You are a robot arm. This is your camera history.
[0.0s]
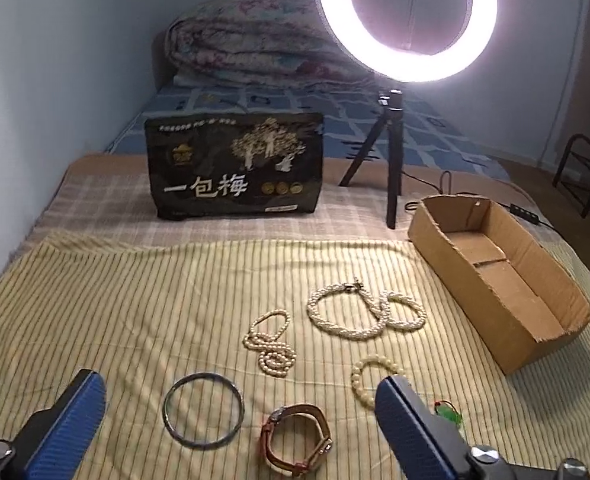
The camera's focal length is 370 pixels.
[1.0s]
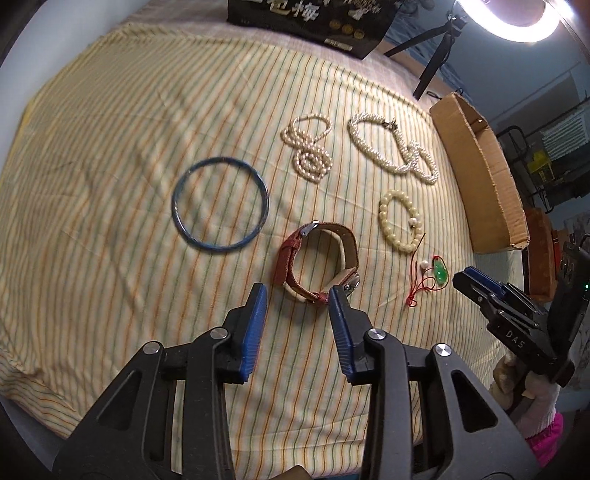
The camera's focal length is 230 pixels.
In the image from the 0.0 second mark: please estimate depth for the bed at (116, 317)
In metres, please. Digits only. 0.339
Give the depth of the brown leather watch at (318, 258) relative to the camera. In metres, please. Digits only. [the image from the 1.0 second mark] 0.172
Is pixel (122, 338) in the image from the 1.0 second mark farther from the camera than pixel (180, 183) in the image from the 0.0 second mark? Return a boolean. false
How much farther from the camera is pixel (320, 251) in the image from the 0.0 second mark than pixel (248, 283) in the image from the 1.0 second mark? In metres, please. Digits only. 0.320
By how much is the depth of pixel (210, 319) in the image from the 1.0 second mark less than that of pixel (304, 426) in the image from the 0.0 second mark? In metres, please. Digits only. 0.147
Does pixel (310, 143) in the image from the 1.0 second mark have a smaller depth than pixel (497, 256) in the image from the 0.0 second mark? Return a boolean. true
